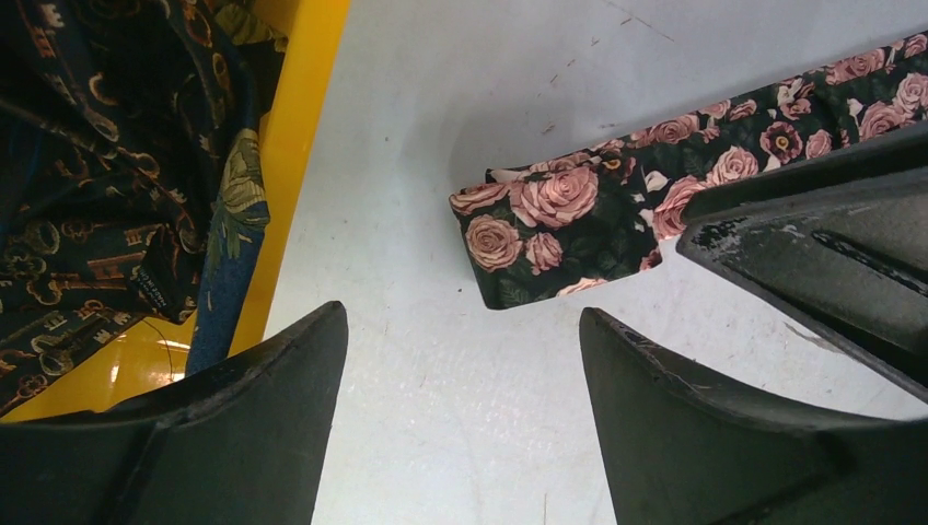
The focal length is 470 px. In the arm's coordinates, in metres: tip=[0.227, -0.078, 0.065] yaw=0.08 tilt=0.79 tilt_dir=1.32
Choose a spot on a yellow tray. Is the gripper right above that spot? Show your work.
Yellow tray: pixel (140, 363)
Where the gripper would land: (418, 285)
Gap right in the image ~ -0.106 m
Gap up in the image ~ -0.022 m
Image right, in the arm's axes = (cos(yaw), sin(yaw)) = (cos(0.08), sin(0.08)) = (0.997, 0.080)
Image up, in the arm's axes = (-sin(yaw), cos(yaw)) = (-0.080, 0.997)
Move = gap right * image right + gap up * image up = -0.106 * (0.997, 0.080) + (-0.022) * (-0.080, 0.997) = (-0.104, -0.030) m
Goal = tip + move = (0.227, -0.078) + (-0.104, -0.030) = (0.123, -0.108) m
Distance to move = sqrt((-0.104)**2 + (-0.030)**2) = 0.108 m
Lined up (within 0.02 m)? 0.108 >= 0.02, so no
